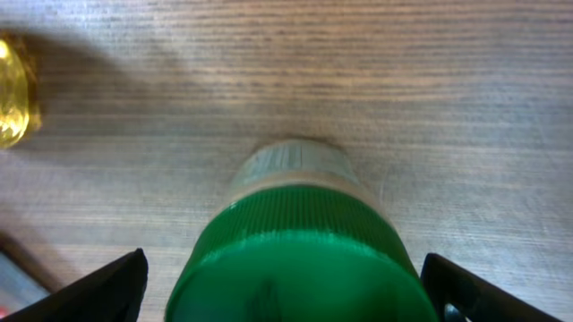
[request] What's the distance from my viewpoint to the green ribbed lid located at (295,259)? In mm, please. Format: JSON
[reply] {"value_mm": 60}
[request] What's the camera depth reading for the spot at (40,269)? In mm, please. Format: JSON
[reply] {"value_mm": 170}
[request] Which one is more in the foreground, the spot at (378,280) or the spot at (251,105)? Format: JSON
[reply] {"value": "spot at (378,280)"}
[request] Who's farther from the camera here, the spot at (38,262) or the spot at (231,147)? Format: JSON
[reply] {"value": "spot at (38,262)"}
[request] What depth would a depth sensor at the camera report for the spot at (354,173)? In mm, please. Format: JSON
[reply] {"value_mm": 140}
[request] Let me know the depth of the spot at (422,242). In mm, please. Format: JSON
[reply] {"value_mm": 152}
